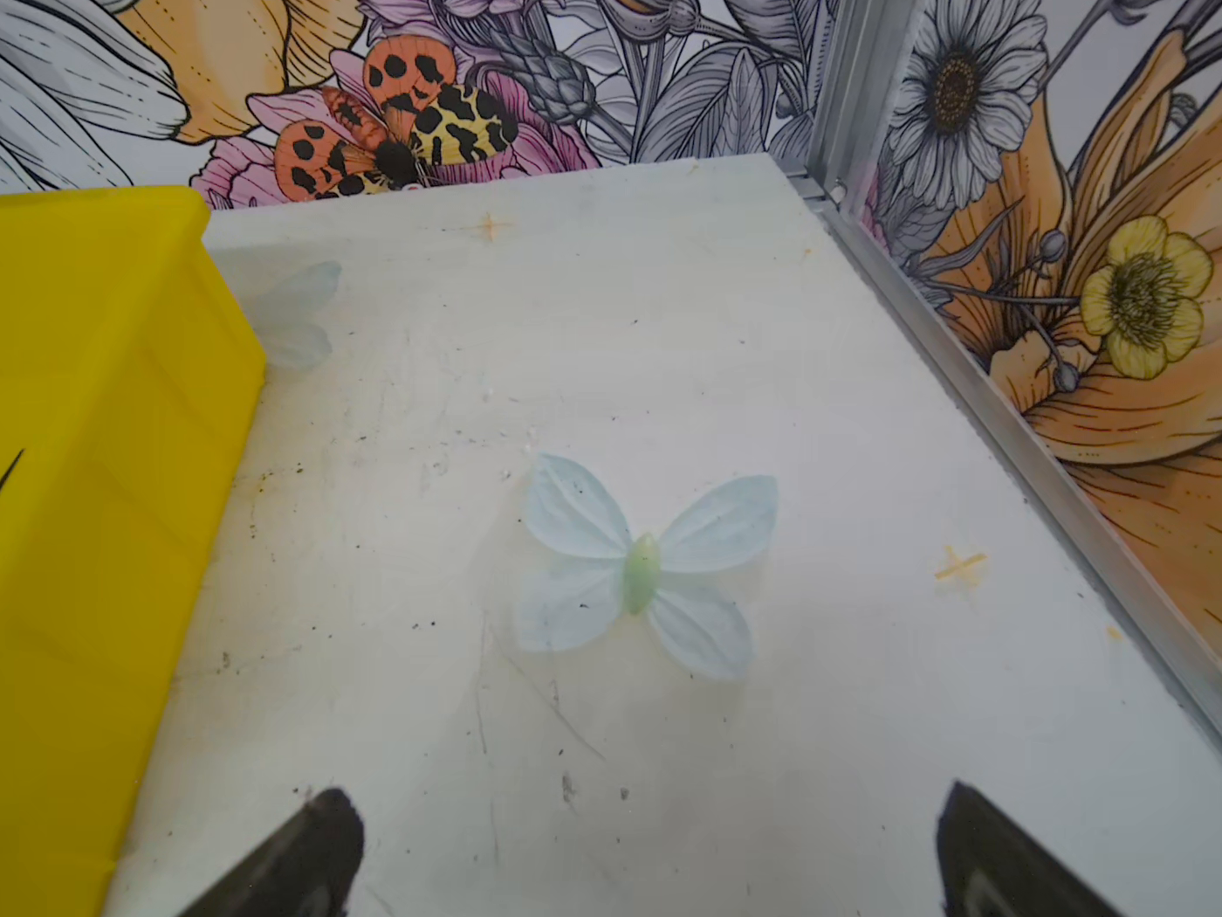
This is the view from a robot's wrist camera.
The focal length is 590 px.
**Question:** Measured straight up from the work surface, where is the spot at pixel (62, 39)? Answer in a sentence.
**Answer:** Measured up from the work surface, the spot at pixel (62, 39) is at 7.8 centimeters.

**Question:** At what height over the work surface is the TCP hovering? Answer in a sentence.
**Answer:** The tool tip's height over the work surface is 9.0 centimeters.

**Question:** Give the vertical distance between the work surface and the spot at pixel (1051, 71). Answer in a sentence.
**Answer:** Measured up from the work surface, the spot at pixel (1051, 71) is at 8.7 centimeters.

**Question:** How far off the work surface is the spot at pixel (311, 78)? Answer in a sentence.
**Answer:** Relative to the work surface, the height of the spot at pixel (311, 78) is 5.3 centimeters.

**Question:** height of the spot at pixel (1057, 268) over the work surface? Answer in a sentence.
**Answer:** Relative to the work surface, the height of the spot at pixel (1057, 268) is 2.6 centimeters.

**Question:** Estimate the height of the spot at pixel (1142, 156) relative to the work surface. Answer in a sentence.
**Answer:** The spot at pixel (1142, 156) is 8.1 centimeters above the work surface.

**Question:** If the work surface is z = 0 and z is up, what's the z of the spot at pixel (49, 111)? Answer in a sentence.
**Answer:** Measured up from the work surface, the spot at pixel (49, 111) is at 4.7 centimeters.

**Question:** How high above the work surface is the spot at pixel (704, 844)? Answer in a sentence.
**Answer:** Relative to the work surface, the height of the spot at pixel (704, 844) is 0.0 centimeters.

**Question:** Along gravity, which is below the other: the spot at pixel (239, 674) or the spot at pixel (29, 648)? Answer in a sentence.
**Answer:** Of the spot at pixel (239, 674) and the spot at pixel (29, 648), the spot at pixel (239, 674) is lower.

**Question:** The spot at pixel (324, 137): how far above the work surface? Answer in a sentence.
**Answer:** Measured up from the work surface, the spot at pixel (324, 137) is at 2.3 centimeters.

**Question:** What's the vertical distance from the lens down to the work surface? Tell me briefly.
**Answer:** The lens's height over the work surface is 19.6 centimeters.

